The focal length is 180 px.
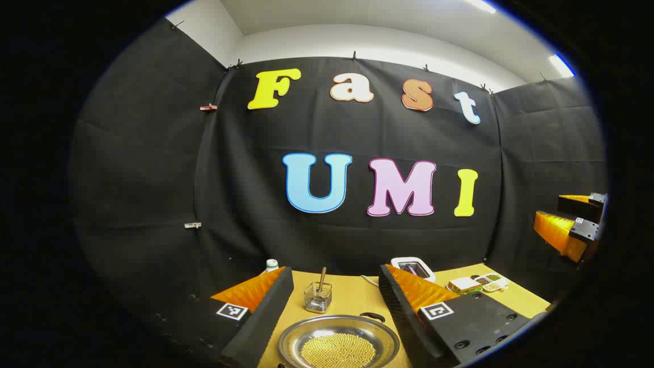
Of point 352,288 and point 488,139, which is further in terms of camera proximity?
point 488,139

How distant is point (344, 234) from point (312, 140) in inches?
21.53

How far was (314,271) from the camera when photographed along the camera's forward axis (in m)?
0.870

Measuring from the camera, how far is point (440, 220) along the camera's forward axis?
0.841 m

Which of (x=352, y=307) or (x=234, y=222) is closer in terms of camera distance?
(x=352, y=307)

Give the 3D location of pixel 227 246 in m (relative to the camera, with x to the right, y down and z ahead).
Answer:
(-0.543, 0.377, 0.833)

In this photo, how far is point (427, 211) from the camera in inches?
33.58

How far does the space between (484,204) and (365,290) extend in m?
0.914

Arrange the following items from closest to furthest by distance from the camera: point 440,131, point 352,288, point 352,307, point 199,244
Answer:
point 352,307 < point 352,288 < point 199,244 < point 440,131

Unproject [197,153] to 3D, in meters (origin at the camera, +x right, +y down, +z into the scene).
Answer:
(-0.753, -0.199, 0.853)

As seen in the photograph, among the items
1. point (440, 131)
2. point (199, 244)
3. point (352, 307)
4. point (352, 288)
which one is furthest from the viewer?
point (440, 131)

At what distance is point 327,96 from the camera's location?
35.10 inches

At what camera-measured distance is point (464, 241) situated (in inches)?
32.31

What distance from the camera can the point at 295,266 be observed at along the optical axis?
86.0cm

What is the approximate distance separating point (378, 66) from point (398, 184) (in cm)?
84.2

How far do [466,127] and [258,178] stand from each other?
1.270m

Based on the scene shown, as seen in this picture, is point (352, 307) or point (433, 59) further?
point (433, 59)

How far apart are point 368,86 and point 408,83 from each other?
271mm

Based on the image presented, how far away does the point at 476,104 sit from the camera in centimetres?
86.2

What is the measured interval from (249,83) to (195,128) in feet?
1.467

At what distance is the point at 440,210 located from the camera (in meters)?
0.843

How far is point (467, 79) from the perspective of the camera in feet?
2.897

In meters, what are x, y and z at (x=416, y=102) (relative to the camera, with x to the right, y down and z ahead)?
(0.512, -0.543, 0.884)
